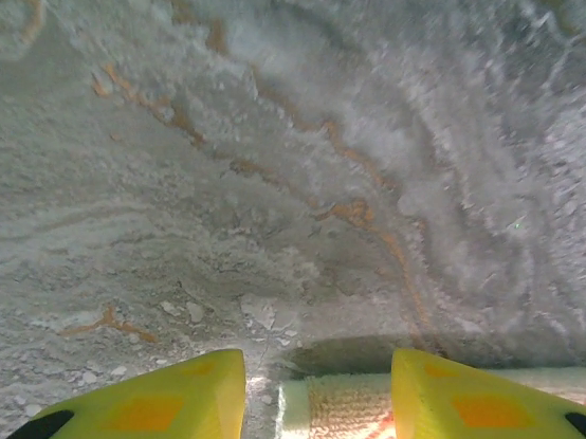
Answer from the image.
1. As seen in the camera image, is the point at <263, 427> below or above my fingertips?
Below
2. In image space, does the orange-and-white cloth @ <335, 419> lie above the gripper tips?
No
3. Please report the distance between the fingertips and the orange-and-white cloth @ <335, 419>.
Approximately 1.9 centimetres
